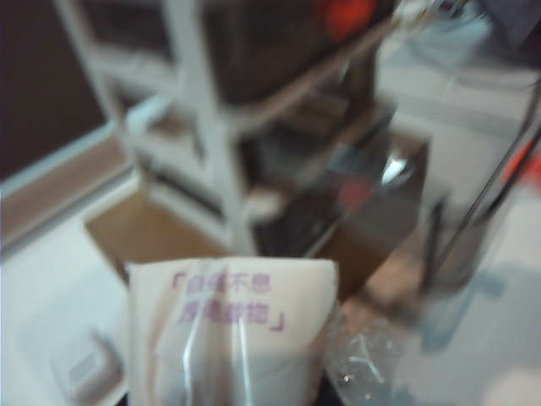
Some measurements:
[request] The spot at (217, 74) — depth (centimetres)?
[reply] 15.9
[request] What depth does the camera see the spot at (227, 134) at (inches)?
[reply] 6.8
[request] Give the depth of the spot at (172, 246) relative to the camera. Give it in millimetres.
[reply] 271
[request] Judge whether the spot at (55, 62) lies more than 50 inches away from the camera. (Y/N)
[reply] N.
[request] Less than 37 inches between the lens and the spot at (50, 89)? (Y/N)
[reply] Y.
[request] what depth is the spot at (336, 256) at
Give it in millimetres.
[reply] 282
